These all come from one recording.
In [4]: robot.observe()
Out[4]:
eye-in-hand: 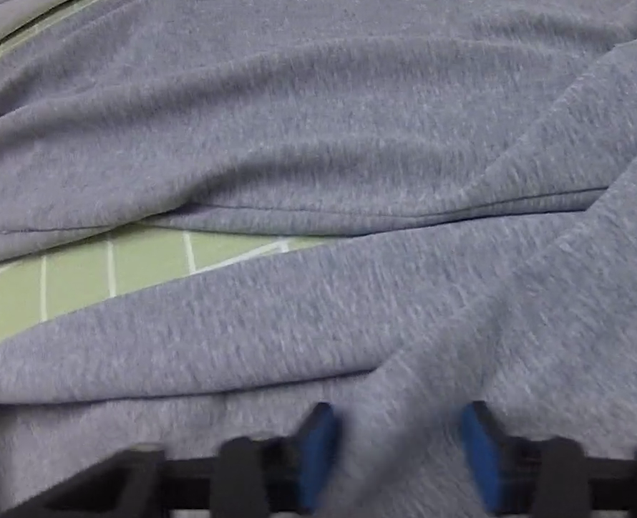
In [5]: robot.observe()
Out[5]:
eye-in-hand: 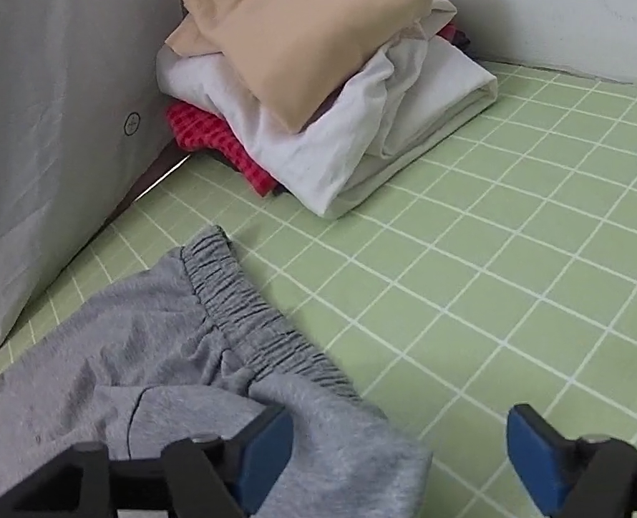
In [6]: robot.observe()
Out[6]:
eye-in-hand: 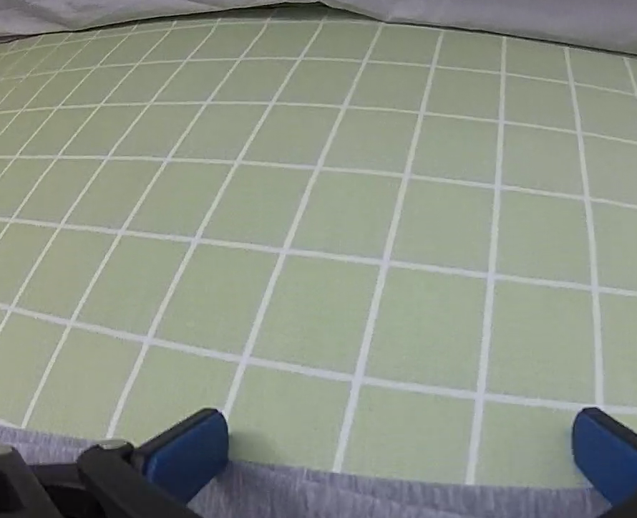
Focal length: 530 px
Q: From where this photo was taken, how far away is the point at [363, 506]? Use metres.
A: about 0.117 m
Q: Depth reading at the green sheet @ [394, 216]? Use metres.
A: about 0.202 m
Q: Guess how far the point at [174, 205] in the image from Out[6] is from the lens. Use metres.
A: about 0.225 m
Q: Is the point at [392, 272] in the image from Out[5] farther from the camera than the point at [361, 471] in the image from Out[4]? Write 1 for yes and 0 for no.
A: 1
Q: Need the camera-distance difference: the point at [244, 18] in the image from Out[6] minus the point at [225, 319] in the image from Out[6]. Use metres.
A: about 0.158 m
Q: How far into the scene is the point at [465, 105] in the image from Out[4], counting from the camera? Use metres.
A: about 0.224 m
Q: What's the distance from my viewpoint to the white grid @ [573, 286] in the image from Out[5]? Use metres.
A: about 0.285 m
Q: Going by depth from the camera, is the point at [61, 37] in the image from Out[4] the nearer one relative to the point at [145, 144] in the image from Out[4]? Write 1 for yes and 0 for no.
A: 0
